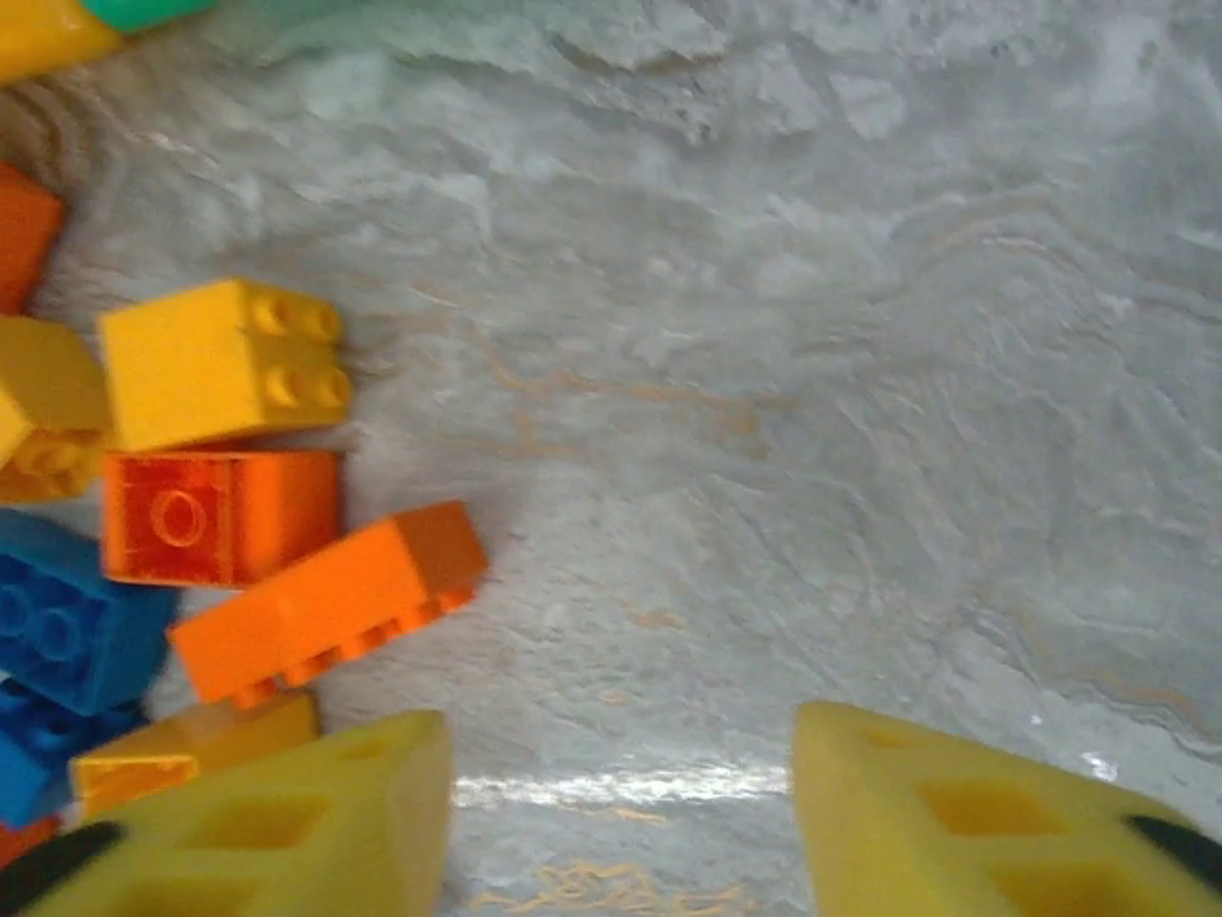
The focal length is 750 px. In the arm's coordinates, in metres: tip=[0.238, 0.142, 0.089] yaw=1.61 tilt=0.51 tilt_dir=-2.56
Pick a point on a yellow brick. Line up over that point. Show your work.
Yellow brick: at (231, 358)
Going straight down, the gripper lands at: (713, 613)
Offset right in the picture ≈ -0.096 m
Offset up in the picture ≈ 0.058 m
Picture right, in the arm's axes = (cos(yaw), sin(yaw)) = (cos(1.61), sin(1.61)) = (-0.039, 0.999)
Picture up, in the arm's axes = (-sin(yaw), cos(yaw)) = (-0.999, -0.039)
Move = offset right × picture right + offset up × picture up = -0.096 × (-0.039, 0.999) + 0.058 × (-0.999, -0.039) = (-0.054, -0.098) m
New position = tip + move = (0.238, 0.142) + (-0.054, -0.098) = (0.184, 0.044) m
Length of the move = √((-0.054)² + (-0.098)²) = 0.112 m
Lined up already (within 0.02 m)? 0.112 ≥ 0.02, so no
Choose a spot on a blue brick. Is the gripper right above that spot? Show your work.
Blue brick: at (83, 635)
Going straight down, the gripper lands at: (713, 613)
Offset right in the picture ≈ -0.152 m
Offset up in the picture ≈ -0.007 m
Picture right, in the arm's axes = (cos(yaw), sin(yaw)) = (cos(1.61), sin(1.61)) = (-0.039, 0.999)
Picture up, in the arm's axes = (-sin(yaw), cos(yaw)) = (-0.999, -0.039)
Move = offset right × picture right + offset up × picture up = -0.152 × (-0.039, 0.999) + (-0.007) × (-0.999, -0.039) = (0.013, -0.152) m
New position = tip + move = (0.238, 0.142) + (0.013, -0.152) = (0.251, -0.010) m
Length of the move = √(0.013² + (-0.152)²) = 0.153 m
Lined up (within 0.02 m)? 0.153 ≥ 0.02, so no
